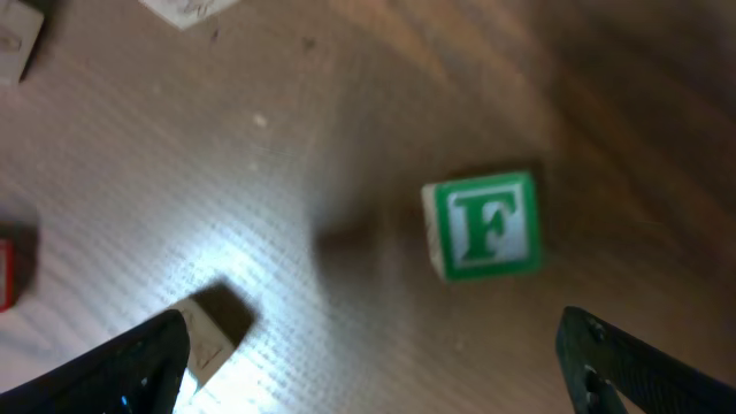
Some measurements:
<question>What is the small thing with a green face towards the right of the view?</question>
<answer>It is a small letter block with an F on its top face.</answer>
<question>Find the real distance, not the image one, between the spot at [358, 331] and the cream block at [213, 328]. Use centimeters. A rough figure will do. Return JSON.</question>
<answer>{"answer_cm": 6}</answer>
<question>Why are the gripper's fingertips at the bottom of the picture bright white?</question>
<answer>They aren't white; they're black.</answer>
<question>Estimate the real-world distance between the spot at [599, 391] and the spot at [689, 286]. Use centimeters. A rough figure will do. Return JSON.</question>
<answer>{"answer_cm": 9}</answer>
<question>Checking: how far is the spot at [506, 179] from my camera right now (centimeters)? A rough figure will do. Return JSON.</question>
<answer>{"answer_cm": 11}</answer>
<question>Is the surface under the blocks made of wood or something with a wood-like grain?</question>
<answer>Yes, it has a wood-like grain.</answer>
